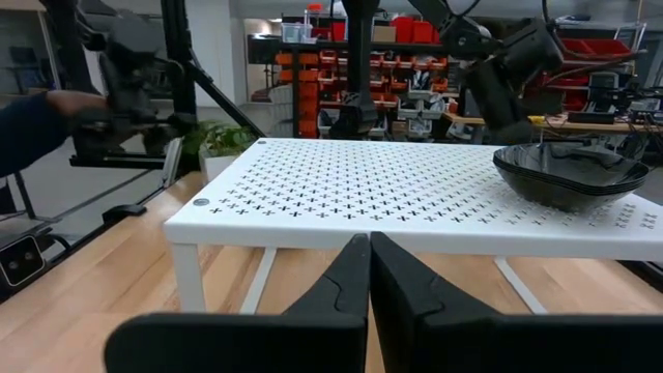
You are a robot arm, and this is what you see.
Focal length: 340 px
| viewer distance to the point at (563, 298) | 0.379 meters |
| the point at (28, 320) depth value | 0.322 meters |
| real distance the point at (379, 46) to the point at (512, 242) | 2.432 meters |
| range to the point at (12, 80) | 3.639 meters |
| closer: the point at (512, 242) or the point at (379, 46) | the point at (512, 242) |
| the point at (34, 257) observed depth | 0.382 meters |
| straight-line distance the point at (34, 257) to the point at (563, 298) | 0.605 meters |
